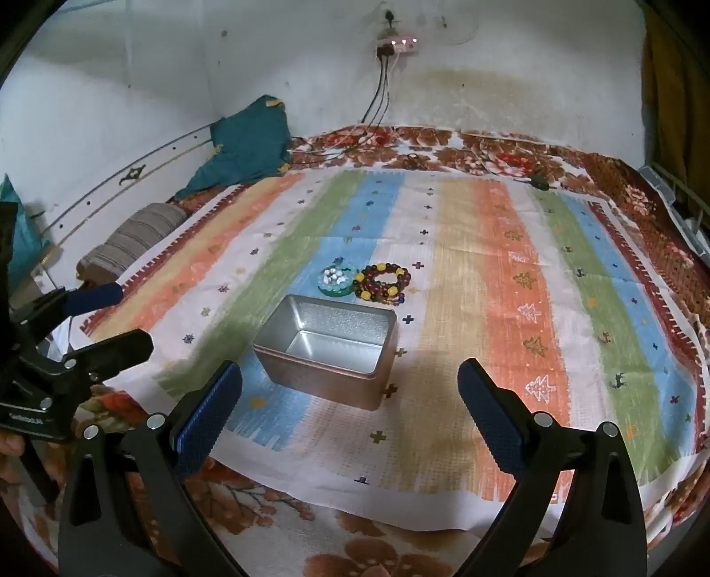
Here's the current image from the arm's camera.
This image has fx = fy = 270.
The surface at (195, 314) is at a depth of 42.0 centimetres.
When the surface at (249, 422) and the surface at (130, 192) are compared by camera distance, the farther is the surface at (130, 192).
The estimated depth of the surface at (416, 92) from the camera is 85.1 centimetres.
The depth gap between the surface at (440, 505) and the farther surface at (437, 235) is 34.0 centimetres.
